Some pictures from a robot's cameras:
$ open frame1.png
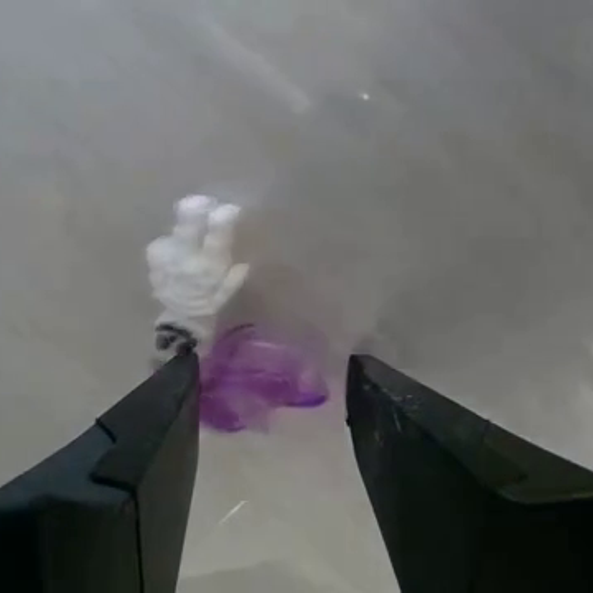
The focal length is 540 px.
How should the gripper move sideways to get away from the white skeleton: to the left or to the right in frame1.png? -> Right.
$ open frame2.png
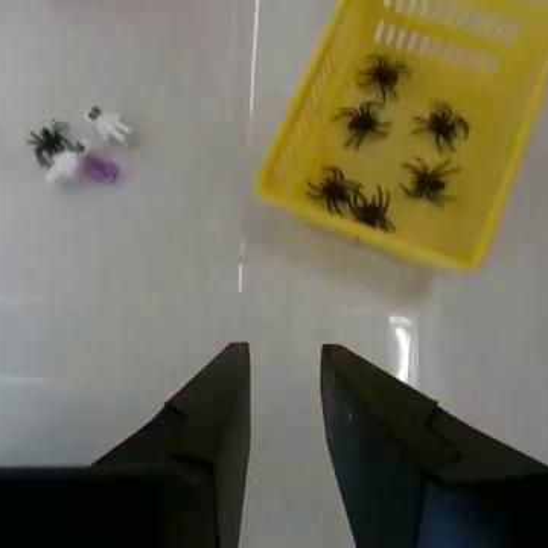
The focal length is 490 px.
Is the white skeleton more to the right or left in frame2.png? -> Left.
